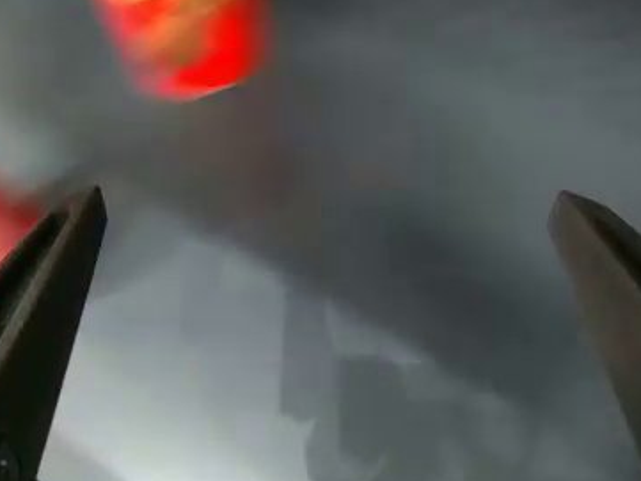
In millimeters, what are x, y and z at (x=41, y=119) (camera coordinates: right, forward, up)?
(-168, 338, 73)

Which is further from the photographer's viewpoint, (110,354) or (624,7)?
(624,7)

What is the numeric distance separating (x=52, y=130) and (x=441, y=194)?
22.8cm

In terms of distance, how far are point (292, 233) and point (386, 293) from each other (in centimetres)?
5.7

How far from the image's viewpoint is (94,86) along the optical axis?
34.8cm

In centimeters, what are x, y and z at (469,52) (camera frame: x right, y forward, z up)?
(8.8, 34.4, 11.1)

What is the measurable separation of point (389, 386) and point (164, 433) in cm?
10.3

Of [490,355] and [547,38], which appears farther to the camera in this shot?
[547,38]

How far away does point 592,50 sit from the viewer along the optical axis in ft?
1.109

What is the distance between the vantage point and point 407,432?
0.829 feet

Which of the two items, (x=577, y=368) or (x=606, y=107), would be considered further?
(x=606, y=107)

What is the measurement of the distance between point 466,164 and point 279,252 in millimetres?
110

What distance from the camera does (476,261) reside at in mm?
287

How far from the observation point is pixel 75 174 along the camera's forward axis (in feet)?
1.047

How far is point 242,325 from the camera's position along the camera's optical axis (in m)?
0.278

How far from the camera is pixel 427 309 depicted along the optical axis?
0.911 ft

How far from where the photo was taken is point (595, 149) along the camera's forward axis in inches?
12.27

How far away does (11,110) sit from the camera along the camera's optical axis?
1.120 feet

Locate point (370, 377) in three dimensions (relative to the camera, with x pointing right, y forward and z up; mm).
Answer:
(22, 265, -62)

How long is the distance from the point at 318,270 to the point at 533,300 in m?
0.102

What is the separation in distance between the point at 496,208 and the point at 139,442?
0.673ft
